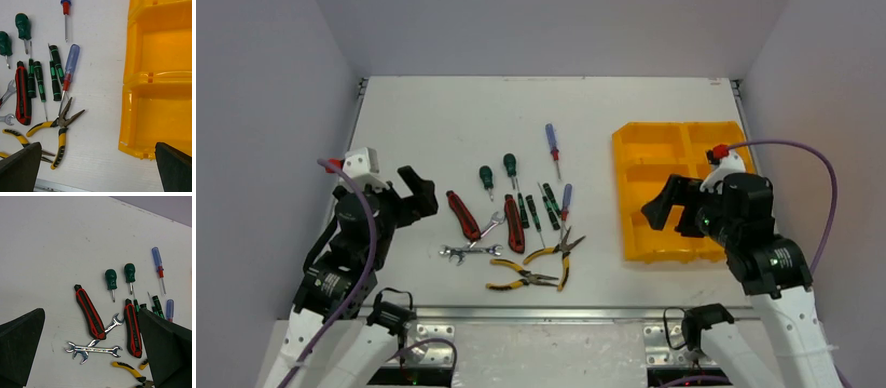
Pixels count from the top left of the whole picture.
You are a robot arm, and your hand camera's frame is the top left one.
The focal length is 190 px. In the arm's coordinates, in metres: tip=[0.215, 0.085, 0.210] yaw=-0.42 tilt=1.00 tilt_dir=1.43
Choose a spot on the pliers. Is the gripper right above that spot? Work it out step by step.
Pliers: pixel (61, 122)
Where the gripper would land: (144, 140)
Offset right in the image ≈ -0.176 m
Offset up in the image ≈ 0.039 m
Image right, in the arm's axes = (cos(yaw), sin(yaw)) = (cos(-0.42), sin(-0.42)) = (0.913, -0.408)
Image up, in the arm's axes = (-sin(yaw), cos(yaw)) = (0.408, 0.913)
Move = offset right · image right + offset up · image up = -0.176 · (0.913, -0.408) + 0.039 · (0.408, 0.913) = (-0.145, 0.107) m
Target = tip + move = (0.215, 0.085) + (-0.145, 0.107) = (0.070, 0.192) m
Length of the move = √((-0.145)² + 0.107²) = 0.180 m
Lined up (within 0.02 m)? 0.180 ≥ 0.02, so no
